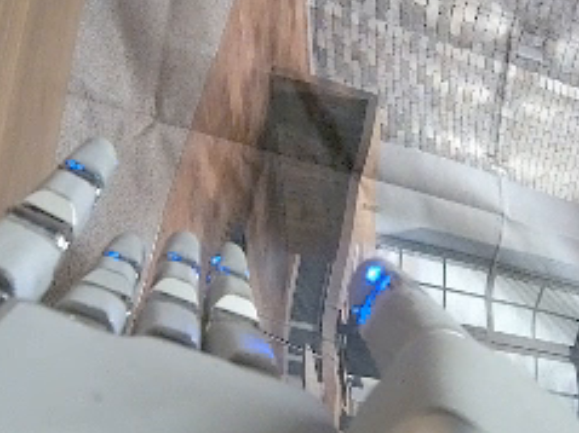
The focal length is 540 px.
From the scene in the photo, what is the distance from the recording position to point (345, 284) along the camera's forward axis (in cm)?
58.3

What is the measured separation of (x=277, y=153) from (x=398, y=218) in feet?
0.505

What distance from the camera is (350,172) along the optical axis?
59.0 centimetres

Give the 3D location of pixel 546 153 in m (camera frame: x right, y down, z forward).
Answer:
(0.312, -0.072, 0.668)

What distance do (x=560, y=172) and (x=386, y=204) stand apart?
23.9 centimetres

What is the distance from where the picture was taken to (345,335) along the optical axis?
1.908ft

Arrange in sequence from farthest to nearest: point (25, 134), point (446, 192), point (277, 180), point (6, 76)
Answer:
1. point (446, 192)
2. point (277, 180)
3. point (25, 134)
4. point (6, 76)

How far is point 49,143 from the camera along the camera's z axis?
0.454m

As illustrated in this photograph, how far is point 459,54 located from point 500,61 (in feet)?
0.185

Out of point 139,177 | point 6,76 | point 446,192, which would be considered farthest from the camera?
point 446,192

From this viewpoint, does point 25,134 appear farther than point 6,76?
Yes

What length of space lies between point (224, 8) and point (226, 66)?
0.187ft

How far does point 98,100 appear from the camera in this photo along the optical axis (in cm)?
51.9

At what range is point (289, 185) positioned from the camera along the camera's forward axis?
0.573m

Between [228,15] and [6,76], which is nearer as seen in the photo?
[6,76]

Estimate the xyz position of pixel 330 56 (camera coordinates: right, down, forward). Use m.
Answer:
(0.044, -0.162, 0.586)

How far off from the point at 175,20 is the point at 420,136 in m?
0.290

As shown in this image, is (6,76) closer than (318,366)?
Yes

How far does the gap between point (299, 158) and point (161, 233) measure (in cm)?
16.3

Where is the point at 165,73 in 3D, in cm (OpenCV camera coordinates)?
(-12.7, -13.5, 53.9)

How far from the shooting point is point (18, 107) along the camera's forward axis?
0.343m

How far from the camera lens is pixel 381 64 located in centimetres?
60.5

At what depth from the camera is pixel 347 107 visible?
0.585 m
